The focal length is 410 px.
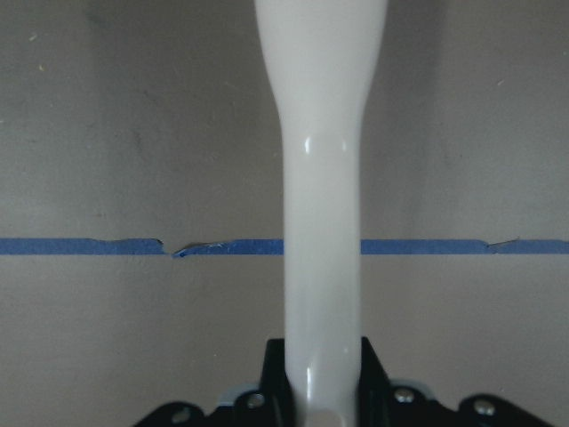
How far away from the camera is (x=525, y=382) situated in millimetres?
292

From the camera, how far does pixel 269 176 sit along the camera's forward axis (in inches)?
8.52

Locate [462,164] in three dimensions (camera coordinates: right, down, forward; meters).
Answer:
(0.096, -0.028, 0.224)

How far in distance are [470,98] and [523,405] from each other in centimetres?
23.3

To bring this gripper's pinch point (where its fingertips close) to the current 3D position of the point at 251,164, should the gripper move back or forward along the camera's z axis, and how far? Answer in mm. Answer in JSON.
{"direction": "forward", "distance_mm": 53}

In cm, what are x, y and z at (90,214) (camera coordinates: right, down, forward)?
(-10.2, 0.0, 21.5)

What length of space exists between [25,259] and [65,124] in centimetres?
8.0

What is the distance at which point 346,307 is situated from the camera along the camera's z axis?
0.412 ft

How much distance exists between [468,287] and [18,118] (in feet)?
0.86

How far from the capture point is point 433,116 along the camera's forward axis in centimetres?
21.2

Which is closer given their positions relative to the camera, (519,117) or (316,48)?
(316,48)

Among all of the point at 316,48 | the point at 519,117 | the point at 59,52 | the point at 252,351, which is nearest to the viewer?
the point at 316,48

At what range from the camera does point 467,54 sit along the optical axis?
7.94 inches

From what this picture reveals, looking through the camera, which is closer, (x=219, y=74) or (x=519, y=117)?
(x=219, y=74)

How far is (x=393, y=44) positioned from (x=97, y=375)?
254 millimetres

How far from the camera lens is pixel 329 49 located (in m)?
0.12

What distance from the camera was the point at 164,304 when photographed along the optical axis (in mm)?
240

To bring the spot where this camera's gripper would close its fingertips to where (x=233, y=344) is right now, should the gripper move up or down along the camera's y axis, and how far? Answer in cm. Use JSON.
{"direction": "down", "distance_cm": 2.3}

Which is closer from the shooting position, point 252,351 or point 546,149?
point 546,149

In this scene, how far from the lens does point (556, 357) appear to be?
0.936 ft

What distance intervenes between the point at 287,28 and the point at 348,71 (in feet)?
0.07

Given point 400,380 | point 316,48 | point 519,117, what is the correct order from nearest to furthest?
point 316,48
point 519,117
point 400,380

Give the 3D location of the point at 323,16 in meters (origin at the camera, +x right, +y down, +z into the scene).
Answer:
(0.011, -0.058, 0.121)

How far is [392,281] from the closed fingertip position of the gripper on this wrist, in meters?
0.10

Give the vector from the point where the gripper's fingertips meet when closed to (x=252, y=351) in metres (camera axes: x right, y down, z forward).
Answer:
(-0.033, 0.028, 0.099)

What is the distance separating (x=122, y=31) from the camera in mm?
184

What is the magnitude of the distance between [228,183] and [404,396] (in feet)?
0.45
